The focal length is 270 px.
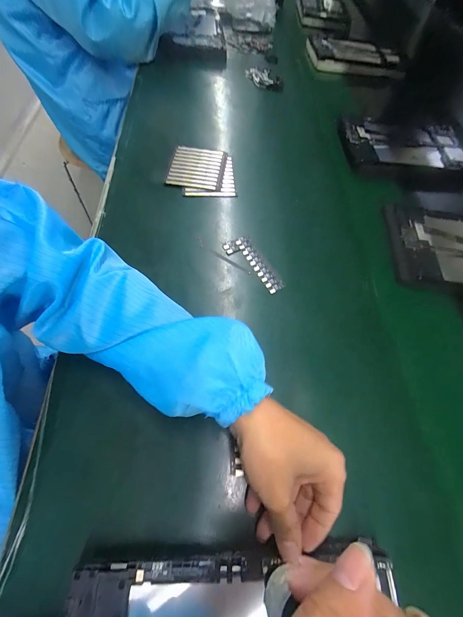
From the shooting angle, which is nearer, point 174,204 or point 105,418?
point 105,418

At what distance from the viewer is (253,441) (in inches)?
7.45

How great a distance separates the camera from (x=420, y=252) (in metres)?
0.387

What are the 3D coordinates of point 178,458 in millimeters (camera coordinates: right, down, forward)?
(-51, 144, 254)

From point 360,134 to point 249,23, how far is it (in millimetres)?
581

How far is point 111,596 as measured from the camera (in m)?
0.191

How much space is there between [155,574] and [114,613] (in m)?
0.034

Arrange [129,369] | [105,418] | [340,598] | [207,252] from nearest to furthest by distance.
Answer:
1. [340,598]
2. [129,369]
3. [105,418]
4. [207,252]

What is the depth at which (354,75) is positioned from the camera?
739 millimetres

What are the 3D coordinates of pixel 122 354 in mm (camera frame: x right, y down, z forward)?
(-92, 39, 225)

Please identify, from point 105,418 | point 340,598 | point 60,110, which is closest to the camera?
point 340,598

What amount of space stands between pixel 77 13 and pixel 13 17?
0.155 meters

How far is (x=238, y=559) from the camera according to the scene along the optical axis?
0.673 ft

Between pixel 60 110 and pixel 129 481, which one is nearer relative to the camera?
pixel 129 481

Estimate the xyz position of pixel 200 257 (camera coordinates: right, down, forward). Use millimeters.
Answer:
(-42, -69, 361)

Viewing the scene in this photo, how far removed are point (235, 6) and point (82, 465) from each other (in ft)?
4.024

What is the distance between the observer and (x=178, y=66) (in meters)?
0.630

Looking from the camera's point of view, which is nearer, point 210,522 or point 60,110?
point 210,522

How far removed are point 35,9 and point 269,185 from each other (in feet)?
2.593

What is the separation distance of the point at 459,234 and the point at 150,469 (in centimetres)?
53.1

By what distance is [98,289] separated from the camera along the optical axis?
23.4cm

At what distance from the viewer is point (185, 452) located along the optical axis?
0.256 m

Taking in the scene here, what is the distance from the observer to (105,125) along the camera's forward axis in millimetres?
697
